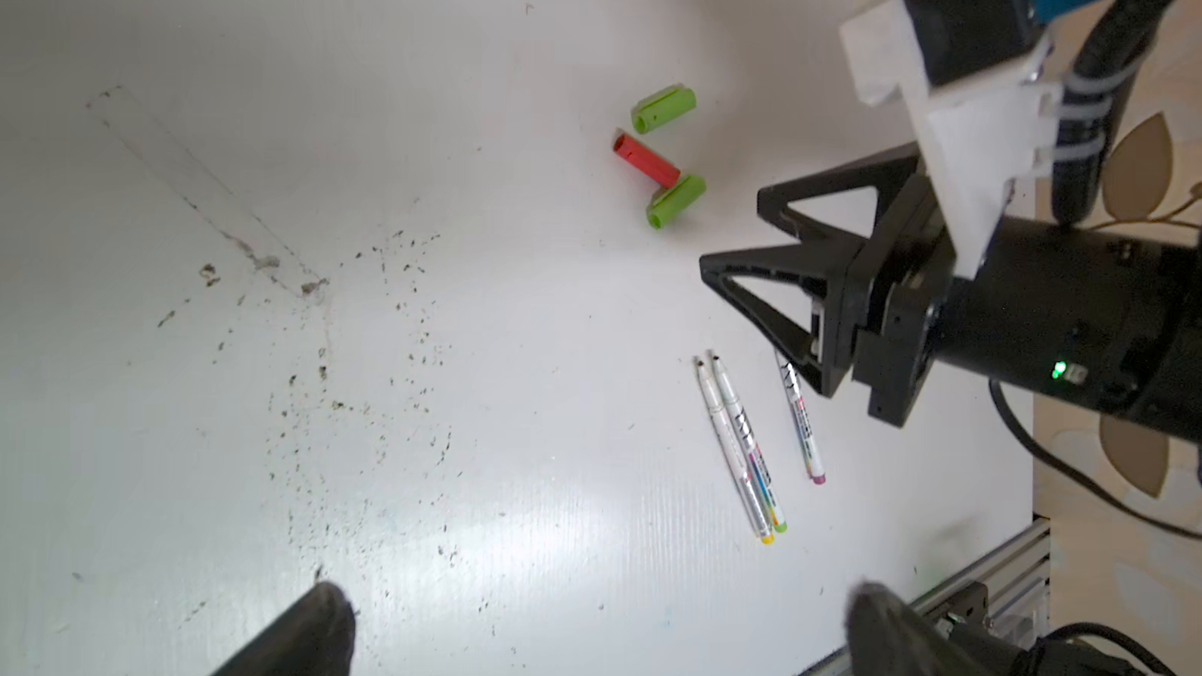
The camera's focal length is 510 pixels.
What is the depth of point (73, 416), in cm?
16.0
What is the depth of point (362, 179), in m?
0.203
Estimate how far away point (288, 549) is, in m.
0.192
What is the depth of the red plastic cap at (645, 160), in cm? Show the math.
True size ≈ 4.0 cm
Edge pixels: (615, 140), (677, 182)
Size in the image = √((677 − 615)² + (182 − 140)²) = 75 px
Depth = focal length × true size / size in the image = 510 × 4.0 / 75 = 27.2 cm
